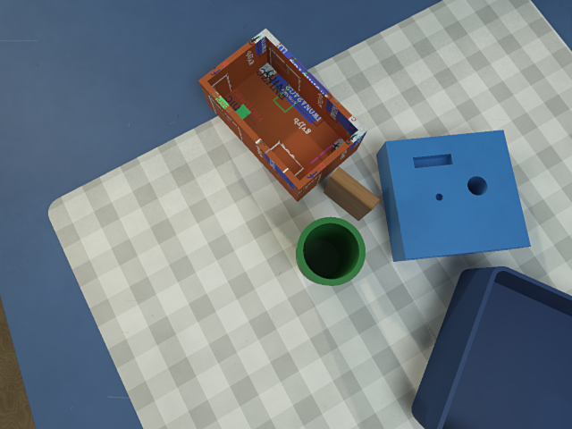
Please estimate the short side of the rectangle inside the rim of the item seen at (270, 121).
0.066 m.
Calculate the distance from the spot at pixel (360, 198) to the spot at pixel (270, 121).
0.123 m.
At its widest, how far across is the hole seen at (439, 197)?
0.006 m.
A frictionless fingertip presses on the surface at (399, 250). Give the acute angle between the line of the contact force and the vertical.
89°.
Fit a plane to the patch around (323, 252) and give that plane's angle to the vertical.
90°.
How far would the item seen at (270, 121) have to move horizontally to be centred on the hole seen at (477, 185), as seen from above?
0.177 m.
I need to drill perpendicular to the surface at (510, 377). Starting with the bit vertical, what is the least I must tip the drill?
0°.
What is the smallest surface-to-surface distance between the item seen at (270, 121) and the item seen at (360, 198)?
0.008 m.
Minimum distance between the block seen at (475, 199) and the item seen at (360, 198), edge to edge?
0.018 m.
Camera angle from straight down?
11°.
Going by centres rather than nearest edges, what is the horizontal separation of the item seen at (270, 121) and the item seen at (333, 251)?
0.130 m.
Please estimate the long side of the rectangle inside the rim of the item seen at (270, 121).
0.118 m.
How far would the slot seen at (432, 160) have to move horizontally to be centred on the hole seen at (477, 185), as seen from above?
0.042 m.
